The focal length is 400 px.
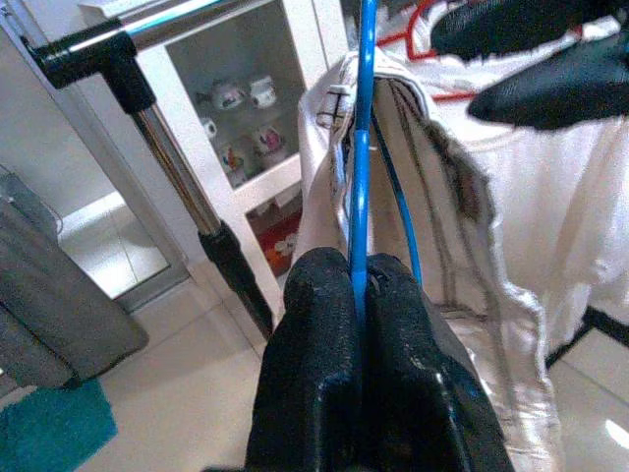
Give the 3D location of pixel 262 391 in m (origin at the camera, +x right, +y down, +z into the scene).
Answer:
(-0.009, 0.025, 0.064)

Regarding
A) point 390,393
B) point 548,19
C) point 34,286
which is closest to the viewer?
point 390,393

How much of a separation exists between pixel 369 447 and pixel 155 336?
1.26 m

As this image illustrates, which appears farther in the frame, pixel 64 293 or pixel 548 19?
pixel 64 293

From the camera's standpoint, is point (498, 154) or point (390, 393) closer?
point (390, 393)

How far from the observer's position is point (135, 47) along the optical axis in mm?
251

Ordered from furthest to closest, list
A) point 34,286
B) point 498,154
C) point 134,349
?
point 134,349 > point 34,286 > point 498,154

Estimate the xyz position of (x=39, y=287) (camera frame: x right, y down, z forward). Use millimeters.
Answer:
(-632, 115, 903)

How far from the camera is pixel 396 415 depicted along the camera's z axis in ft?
0.20

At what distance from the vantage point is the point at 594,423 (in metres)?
0.83

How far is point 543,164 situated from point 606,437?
689 millimetres

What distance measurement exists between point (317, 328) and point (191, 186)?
30.1 cm

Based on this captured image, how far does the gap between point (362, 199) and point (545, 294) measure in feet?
1.94

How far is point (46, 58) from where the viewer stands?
8.98 inches

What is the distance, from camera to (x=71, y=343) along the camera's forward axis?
3.266ft

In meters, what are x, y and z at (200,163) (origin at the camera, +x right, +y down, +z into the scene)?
(-0.228, -0.143, 0.781)

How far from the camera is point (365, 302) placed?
0.08 meters

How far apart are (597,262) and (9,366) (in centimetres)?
119.4

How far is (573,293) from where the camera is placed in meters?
0.56

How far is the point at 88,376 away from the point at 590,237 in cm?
117.3

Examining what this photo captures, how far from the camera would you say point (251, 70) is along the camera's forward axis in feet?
2.98

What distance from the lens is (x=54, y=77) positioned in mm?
232
